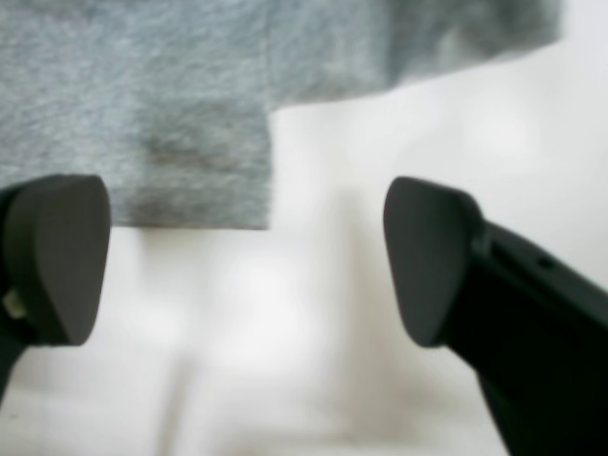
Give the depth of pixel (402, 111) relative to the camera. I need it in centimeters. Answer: Approximately 13.9 cm.
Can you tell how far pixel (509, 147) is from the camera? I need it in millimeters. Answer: It's 137 mm away.
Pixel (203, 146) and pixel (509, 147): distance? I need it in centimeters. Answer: They're about 10.0 cm apart.
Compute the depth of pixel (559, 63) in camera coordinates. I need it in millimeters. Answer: Maybe 133 mm.
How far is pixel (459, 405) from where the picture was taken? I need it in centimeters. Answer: Roughly 14.5 cm.
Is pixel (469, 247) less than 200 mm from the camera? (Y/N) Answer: Y
